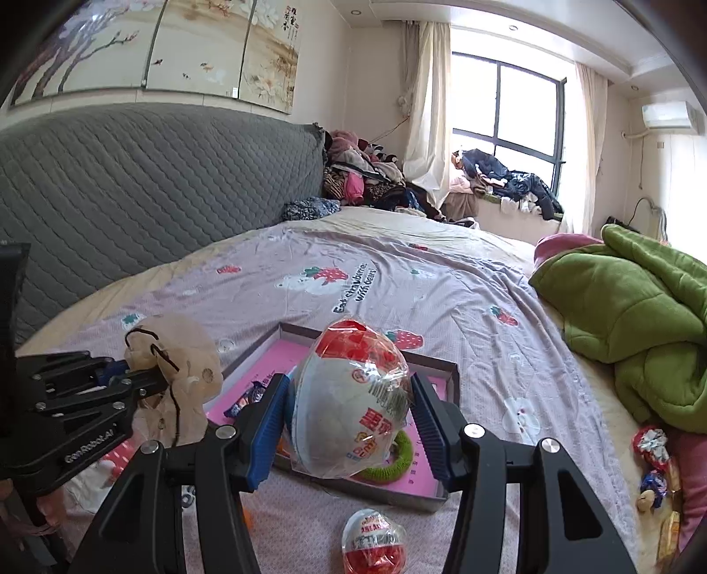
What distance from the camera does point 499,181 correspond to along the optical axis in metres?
2.32

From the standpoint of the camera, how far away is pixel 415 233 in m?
1.21

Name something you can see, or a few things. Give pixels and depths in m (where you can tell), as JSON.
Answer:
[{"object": "large red-and-white wrapped toy egg", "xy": [354, 398], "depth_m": 0.093}, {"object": "small red-and-white egg", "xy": [374, 545]}, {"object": "green blanket", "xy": [636, 309]}, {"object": "snack packet", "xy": [248, 395]}, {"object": "shallow pink-lined box", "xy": [435, 375]}, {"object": "green ring", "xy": [398, 459]}]

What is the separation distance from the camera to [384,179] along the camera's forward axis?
1.89 m

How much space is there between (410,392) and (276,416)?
0.182ft

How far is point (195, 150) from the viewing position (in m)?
0.75

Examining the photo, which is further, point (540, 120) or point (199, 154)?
point (540, 120)

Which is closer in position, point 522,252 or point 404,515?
point 404,515

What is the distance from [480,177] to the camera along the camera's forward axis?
7.734 feet

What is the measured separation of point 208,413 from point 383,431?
0.29 meters

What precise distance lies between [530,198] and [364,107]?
6.361 ft

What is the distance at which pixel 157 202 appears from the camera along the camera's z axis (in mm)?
660

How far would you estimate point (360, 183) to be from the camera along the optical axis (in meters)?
1.81

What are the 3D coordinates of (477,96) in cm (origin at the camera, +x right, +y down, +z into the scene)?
(154.8, -259.2, 227.6)

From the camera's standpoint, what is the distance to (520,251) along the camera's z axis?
3.893 feet

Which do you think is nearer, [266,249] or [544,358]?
[544,358]

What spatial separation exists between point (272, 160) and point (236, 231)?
464 mm

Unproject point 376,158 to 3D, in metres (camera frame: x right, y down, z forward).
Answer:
(0.221, -1.324, 2.114)
